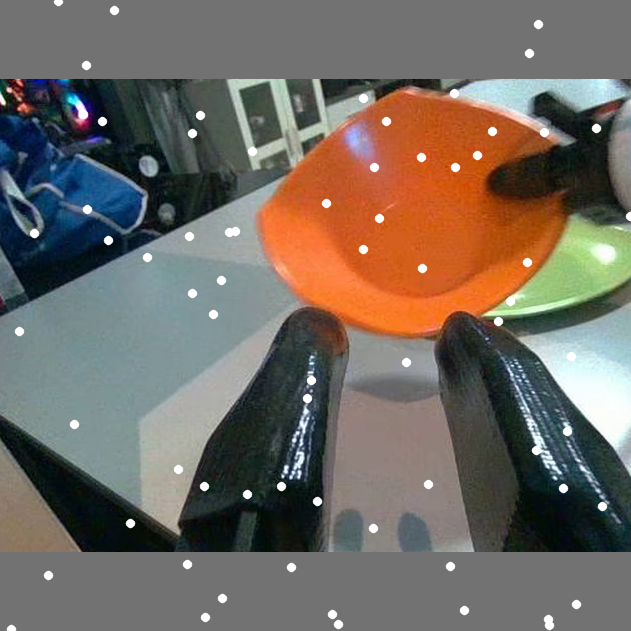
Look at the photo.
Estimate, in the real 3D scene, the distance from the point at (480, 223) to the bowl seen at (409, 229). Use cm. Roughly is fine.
approximately 5cm
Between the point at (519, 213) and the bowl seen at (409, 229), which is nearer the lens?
the point at (519, 213)
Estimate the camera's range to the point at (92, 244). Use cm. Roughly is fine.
approximately 83cm
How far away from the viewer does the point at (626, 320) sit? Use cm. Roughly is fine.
approximately 35cm
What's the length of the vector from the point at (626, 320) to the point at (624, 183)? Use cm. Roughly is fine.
approximately 16cm
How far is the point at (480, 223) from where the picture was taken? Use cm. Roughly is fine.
approximately 32cm
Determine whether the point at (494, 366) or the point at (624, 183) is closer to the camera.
the point at (494, 366)
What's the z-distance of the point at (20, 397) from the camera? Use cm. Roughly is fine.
approximately 47cm
